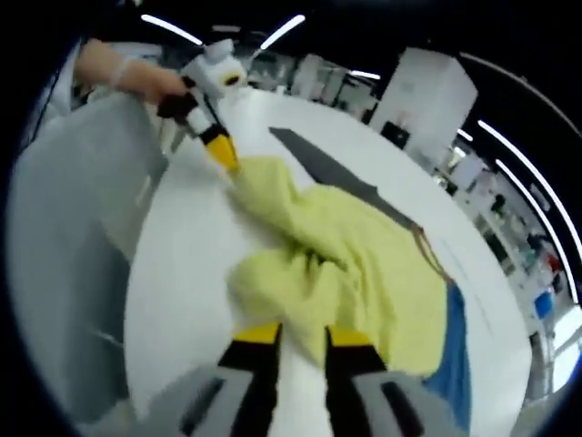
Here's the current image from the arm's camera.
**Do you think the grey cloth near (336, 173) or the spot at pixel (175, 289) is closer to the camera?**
I'd say the spot at pixel (175, 289).

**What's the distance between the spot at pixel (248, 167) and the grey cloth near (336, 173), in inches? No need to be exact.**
That's roughly 9 in.

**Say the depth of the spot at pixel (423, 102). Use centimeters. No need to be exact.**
177 cm.

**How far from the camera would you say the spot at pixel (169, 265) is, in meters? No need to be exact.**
I'd estimate 0.15 m.

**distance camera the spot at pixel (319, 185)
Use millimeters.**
It's 310 mm away.

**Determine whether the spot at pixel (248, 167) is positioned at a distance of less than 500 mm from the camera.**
yes

